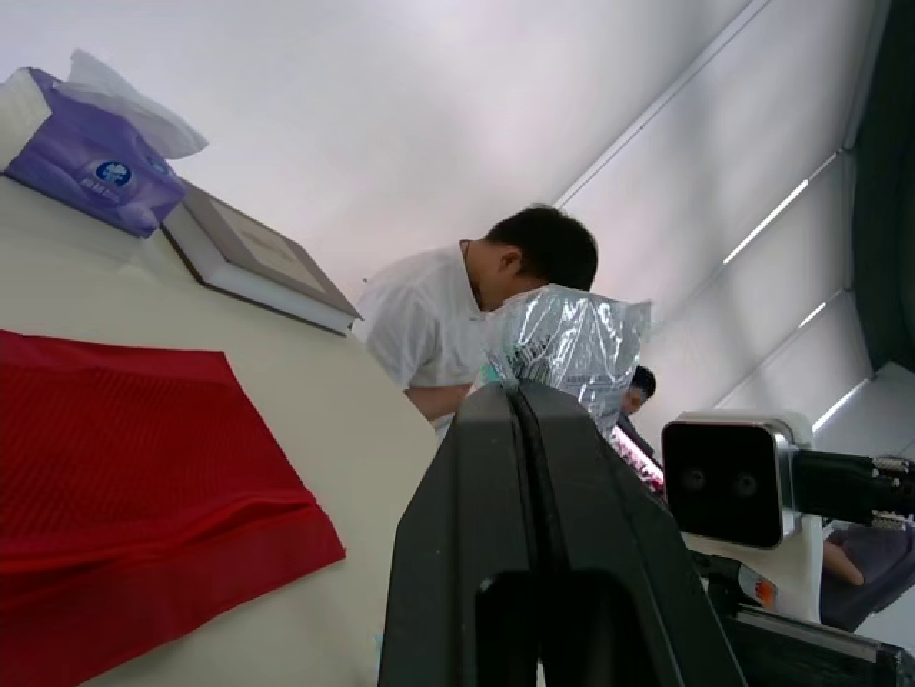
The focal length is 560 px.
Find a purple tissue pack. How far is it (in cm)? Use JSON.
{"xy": [87, 158], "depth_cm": 44.1}
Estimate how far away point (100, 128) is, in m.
0.441
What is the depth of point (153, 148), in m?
0.487
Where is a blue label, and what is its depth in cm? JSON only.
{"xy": [112, 172], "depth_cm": 45.8}
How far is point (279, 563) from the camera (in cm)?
30.6
